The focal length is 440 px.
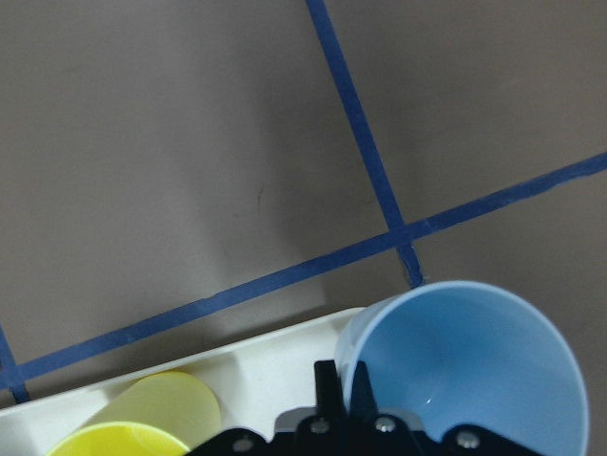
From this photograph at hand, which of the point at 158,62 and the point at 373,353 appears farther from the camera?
the point at 158,62

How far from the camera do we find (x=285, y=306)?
0.262 meters

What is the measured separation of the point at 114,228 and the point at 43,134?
66 mm

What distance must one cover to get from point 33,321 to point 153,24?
0.184 m

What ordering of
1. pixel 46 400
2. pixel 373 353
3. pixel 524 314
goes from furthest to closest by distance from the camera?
pixel 46 400, pixel 373 353, pixel 524 314

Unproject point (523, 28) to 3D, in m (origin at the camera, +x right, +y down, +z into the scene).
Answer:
(0.131, -0.119, 0.264)

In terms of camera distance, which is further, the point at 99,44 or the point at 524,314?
the point at 99,44

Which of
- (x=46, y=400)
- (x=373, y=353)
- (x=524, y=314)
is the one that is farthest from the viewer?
(x=46, y=400)

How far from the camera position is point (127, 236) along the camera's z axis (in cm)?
25.6

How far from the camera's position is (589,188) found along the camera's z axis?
269 mm

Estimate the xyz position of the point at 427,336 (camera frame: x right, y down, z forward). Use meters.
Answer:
(0.060, 0.052, 0.213)

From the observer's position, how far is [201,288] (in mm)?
259

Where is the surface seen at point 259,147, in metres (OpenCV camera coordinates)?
(-0.026, -0.047, 0.259)

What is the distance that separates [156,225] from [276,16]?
139 millimetres

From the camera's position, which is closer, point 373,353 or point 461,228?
point 373,353

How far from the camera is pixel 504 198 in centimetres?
26.6

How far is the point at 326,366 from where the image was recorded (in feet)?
0.500

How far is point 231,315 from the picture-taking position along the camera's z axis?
26.1 centimetres

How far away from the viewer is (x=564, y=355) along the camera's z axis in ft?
0.507

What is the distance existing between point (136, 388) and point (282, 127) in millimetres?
162

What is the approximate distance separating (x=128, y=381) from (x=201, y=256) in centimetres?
8.1

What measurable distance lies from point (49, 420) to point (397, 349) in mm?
203

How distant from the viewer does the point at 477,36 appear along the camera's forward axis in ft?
0.862
